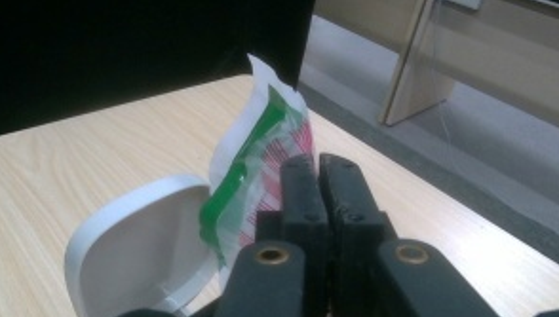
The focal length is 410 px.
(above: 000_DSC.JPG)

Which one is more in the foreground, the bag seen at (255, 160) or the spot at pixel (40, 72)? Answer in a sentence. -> Comparing the bag seen at (255, 160) with the spot at pixel (40, 72), the nearer to the camera is the bag seen at (255, 160).
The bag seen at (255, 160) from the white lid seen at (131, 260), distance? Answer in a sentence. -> The distance from the bag seen at (255, 160) to the white lid seen at (131, 260) is 8.4 centimetres.
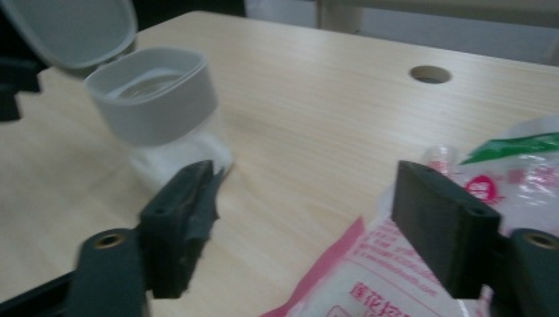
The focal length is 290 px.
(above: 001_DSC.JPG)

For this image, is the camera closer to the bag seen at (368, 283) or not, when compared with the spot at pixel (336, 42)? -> yes
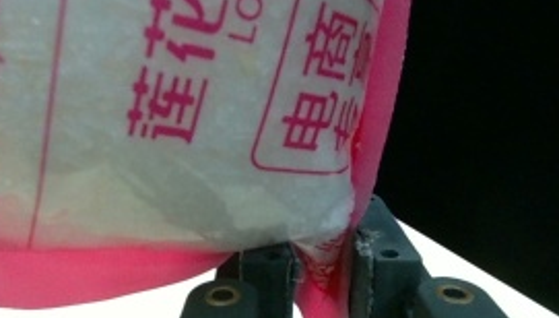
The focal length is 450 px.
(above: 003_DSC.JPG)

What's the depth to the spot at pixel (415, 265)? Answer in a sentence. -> The camera is separated from the spot at pixel (415, 265) by 7.3 centimetres.
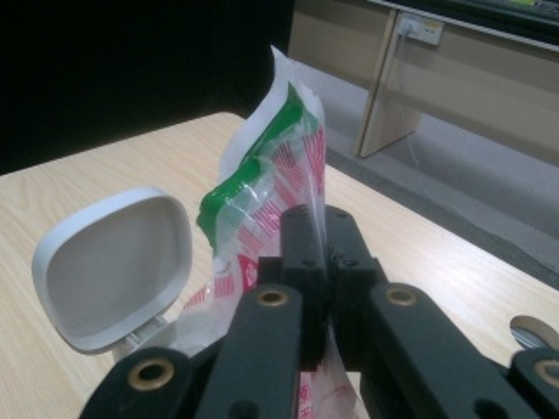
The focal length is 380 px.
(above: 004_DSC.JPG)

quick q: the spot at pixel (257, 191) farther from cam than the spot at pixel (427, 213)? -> no
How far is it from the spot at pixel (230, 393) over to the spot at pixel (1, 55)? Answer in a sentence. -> Taking depth into account, the spot at pixel (230, 393) and the spot at pixel (1, 55) are 96.0 centimetres apart.
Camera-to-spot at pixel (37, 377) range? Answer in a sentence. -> In this image, the depth of the spot at pixel (37, 377) is roughly 27.6 centimetres.
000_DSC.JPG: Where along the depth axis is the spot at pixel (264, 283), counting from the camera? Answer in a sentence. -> Along the camera's viewing axis, the spot at pixel (264, 283) is 6.3 centimetres out.
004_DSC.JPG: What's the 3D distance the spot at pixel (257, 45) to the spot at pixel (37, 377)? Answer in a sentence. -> The segment joining the spot at pixel (257, 45) and the spot at pixel (37, 377) has a length of 122.9 centimetres.
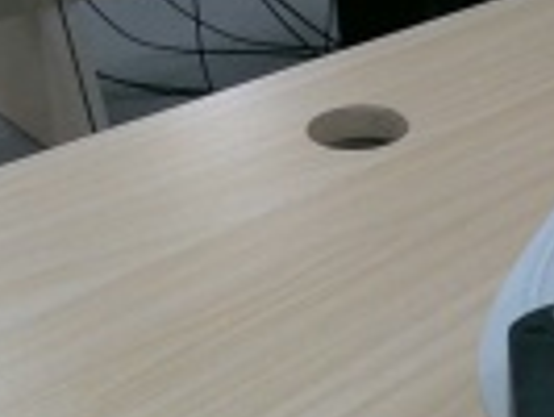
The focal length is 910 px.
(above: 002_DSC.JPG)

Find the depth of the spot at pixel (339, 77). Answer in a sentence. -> By my estimate, the spot at pixel (339, 77) is 51.1 centimetres from the camera.
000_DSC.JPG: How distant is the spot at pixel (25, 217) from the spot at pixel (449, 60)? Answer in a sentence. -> The spot at pixel (449, 60) and the spot at pixel (25, 217) are 161.5 centimetres apart.
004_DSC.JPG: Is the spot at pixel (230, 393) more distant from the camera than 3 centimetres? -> yes
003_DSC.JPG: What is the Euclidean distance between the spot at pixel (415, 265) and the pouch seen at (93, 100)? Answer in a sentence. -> The spot at pixel (415, 265) and the pouch seen at (93, 100) sit about 5.5 centimetres from each other.
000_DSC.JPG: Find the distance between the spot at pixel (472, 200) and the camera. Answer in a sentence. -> Looking through the camera, the spot at pixel (472, 200) is about 160.6 centimetres away.
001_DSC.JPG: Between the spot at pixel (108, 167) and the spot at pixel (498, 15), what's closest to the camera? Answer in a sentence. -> Between the spot at pixel (498, 15) and the spot at pixel (108, 167), the nearer to the camera turns out to be the spot at pixel (108, 167).
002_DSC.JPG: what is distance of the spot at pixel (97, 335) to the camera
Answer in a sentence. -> From the lens, the spot at pixel (97, 335) is about 33.2 centimetres away.
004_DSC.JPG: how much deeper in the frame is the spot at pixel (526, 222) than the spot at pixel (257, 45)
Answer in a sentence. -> The spot at pixel (526, 222) is farther from the camera than the spot at pixel (257, 45) by 39.9 centimetres.
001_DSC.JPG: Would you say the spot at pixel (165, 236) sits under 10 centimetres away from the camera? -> yes
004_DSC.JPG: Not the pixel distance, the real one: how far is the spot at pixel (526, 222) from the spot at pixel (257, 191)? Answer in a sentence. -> Taking depth into account, the spot at pixel (526, 222) and the spot at pixel (257, 191) are 191.4 centimetres apart.
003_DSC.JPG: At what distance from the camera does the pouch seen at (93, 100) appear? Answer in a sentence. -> In camera coordinates, the pouch seen at (93, 100) has a depth of 5.9 centimetres.
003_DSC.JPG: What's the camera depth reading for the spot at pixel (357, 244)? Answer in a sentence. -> In camera coordinates, the spot at pixel (357, 244) has a depth of 7.8 centimetres.
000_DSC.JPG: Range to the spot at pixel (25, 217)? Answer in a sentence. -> Measured from the camera, the spot at pixel (25, 217) is 37.6 centimetres away.
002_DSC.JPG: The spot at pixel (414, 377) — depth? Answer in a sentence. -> The spot at pixel (414, 377) lies at roughly 29.0 centimetres from the camera.
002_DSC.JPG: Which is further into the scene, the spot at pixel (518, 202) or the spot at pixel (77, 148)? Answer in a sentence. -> Comparing how far the spot at pixel (518, 202) and the spot at pixel (77, 148) are from the camera, the farther is the spot at pixel (77, 148).
